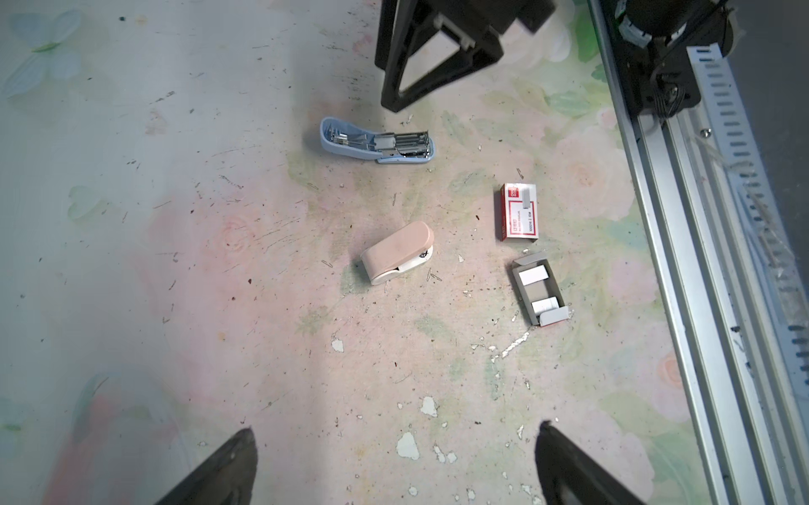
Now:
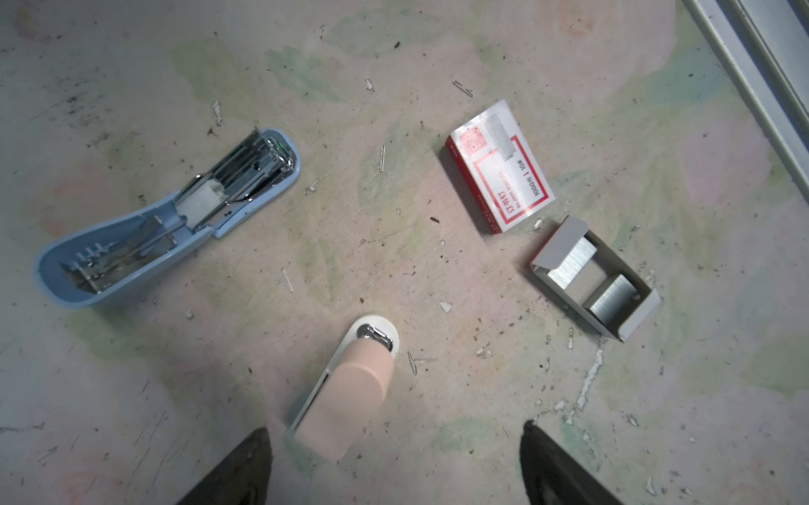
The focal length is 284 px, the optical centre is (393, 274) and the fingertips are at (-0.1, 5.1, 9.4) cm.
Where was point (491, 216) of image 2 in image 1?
[505, 228]
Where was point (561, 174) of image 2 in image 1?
[548, 236]
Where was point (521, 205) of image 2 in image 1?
[521, 230]
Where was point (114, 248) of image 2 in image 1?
[343, 135]
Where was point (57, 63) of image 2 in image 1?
[359, 64]
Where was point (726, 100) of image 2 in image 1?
[643, 254]
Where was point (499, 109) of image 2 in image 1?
[531, 187]
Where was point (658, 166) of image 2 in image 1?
[597, 262]
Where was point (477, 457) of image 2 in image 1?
[434, 345]
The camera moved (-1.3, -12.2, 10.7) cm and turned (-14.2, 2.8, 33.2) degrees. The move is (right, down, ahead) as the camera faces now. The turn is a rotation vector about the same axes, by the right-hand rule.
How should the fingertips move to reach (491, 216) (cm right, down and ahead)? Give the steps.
Match in image 1: (505, 228)
Lens distortion: small
With the camera's turn undone = (505, 228) rotated by (14.2, -2.8, -33.2) degrees = (433, 100)
Disparity in y = 100 - 216 = -116 px
Pixels from centre = 100 - 274 = -174 px
Depth = (focal length × move down - pixels from centre × move ahead) / disparity = (284 × (-12.2) - (-174) × 10.7) / (-116) = (-3464.8 - (-1861.8)) / (-116) = -1603 / (-116) = 13.8 cm
Right of the camera ≈ 4.8 cm
Down from the camera ≈ -2.6 cm
Offset = (right, down, depth) - fingertips = (4.8, -2.6, 13.8) - (-0.1, 5.1, 9.4) = (4.9, -7.7, 4.4) cm
If I closed now, would that point be between the fingertips? no
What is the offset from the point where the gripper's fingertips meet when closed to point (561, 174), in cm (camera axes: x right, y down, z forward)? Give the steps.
Match in image 1: (548, 236)
Lens distortion: small
With the camera's turn undone = (548, 236) rotated by (14.2, -2.8, -33.2) degrees = (476, 82)
Disparity in y = 82 - 174 = -92 px
Pixels from centre = 82 - 274 = -192 px
Depth = (focal length × move down - pixels from centre × move ahead) / disparity = (284 × (-12.2) - (-192) × 10.7) / (-92) = (-3464.8 - (-2054.4)) / (-92) = -1410.4 / (-92) = 15.3 cm
Right of the camera ≈ 9.1 cm
Down from the camera ≈ -5.1 cm
Offset = (right, down, depth) - fingertips = (9.1, -5.1, 15.3) - (-0.1, 5.1, 9.4) = (9.2, -10.2, 5.9) cm
If I closed now, would that point be between the fingertips? no
